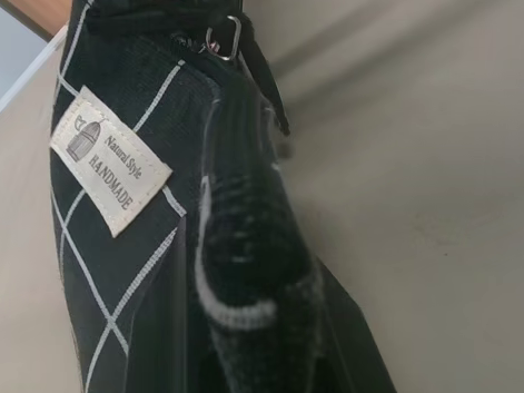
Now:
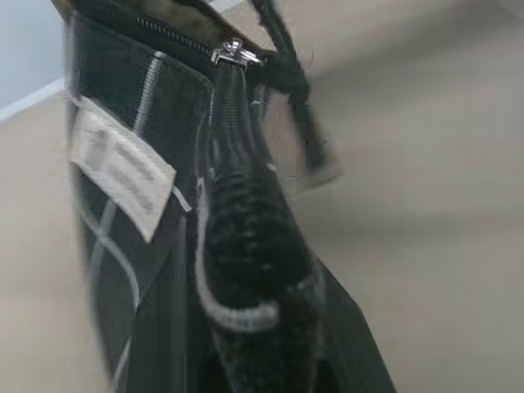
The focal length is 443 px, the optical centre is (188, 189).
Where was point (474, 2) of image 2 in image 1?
out of view
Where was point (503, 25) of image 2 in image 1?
out of view
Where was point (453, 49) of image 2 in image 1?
out of view
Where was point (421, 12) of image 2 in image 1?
out of view
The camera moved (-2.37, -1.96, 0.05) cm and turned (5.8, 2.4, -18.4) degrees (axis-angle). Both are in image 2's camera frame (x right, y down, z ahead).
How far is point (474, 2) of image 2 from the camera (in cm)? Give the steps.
Match in image 1: out of view, so can't triangulate
Depth by eye ~ 26.4 cm
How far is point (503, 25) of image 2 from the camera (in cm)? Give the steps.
Match in image 1: out of view, so can't triangulate
Depth by eye ~ 23.2 cm
